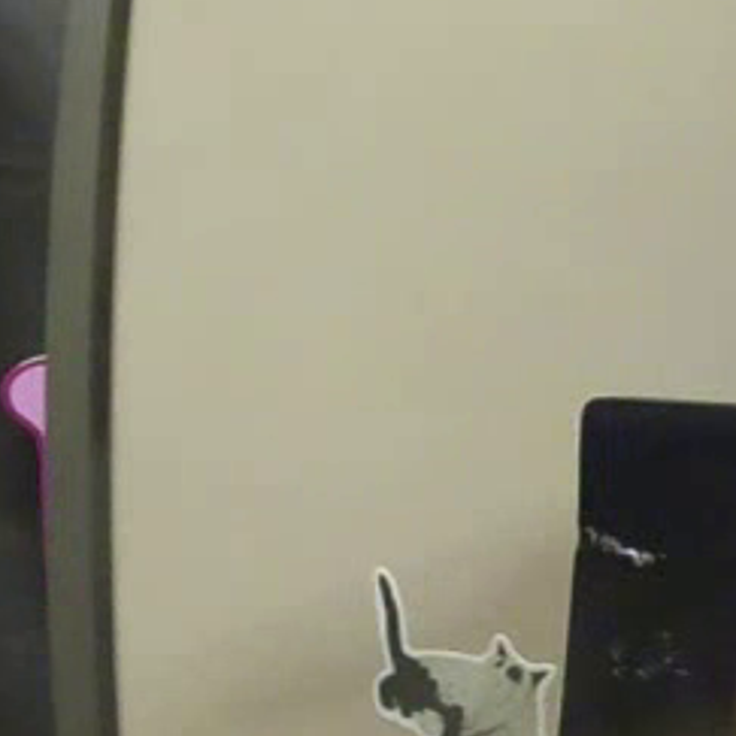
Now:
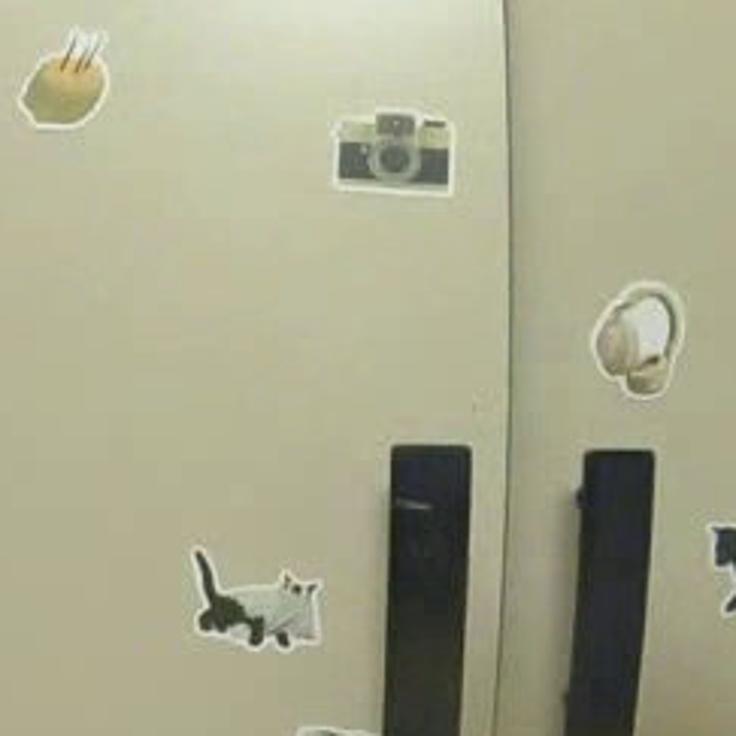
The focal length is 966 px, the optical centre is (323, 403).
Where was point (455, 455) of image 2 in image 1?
out of view
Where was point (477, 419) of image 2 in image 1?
out of view
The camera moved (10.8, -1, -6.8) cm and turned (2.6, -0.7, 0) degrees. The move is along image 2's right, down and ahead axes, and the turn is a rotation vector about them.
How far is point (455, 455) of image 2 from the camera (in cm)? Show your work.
In image 1: out of view, so can't triangulate
Depth by eye ≈ 38.0 cm
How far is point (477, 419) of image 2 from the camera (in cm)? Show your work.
In image 1: out of view, so can't triangulate
Depth by eye ≈ 39.0 cm
